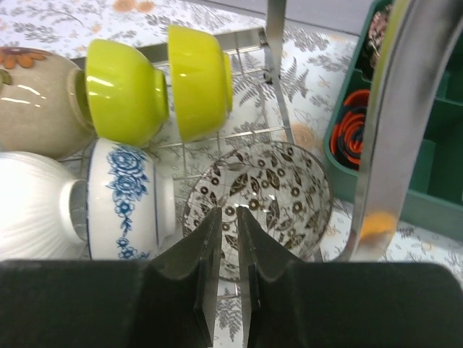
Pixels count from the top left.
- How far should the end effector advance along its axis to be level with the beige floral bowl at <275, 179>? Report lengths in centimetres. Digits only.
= 7.0
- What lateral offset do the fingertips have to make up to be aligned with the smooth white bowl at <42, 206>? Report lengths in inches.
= left: 5.4
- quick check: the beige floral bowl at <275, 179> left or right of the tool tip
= right
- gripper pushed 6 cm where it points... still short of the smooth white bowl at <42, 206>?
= No
